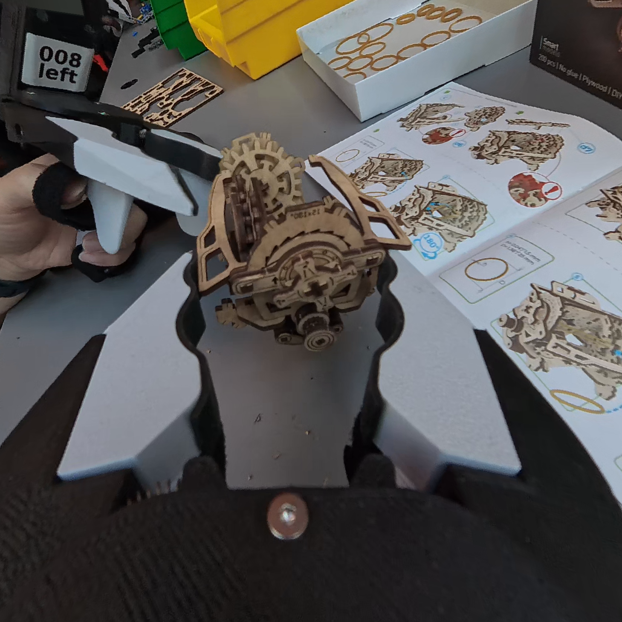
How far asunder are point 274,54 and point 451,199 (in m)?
0.333

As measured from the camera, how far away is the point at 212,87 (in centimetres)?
42.2

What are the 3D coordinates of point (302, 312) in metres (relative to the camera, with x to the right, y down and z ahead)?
(-0.004, -0.001, 0.128)

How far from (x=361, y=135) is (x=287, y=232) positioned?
208 millimetres

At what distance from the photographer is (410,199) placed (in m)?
0.201

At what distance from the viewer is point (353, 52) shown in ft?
1.162

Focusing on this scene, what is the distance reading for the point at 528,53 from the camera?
0.864 ft

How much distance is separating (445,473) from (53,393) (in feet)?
0.262

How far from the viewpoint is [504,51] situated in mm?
266

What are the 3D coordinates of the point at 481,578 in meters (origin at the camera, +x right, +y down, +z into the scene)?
(0.022, 0.034, 0.049)

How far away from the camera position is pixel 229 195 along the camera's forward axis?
134mm

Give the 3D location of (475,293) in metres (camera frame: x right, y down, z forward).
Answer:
(0.077, -0.010, 0.166)

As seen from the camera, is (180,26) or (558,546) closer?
(558,546)

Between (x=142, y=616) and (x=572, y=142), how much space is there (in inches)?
10.25

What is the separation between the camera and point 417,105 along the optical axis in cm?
26.6

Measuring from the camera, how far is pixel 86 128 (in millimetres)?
161

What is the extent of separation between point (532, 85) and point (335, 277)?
0.830ft

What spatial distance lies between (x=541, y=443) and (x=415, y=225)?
0.470ft

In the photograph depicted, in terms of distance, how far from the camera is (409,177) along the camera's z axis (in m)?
0.212
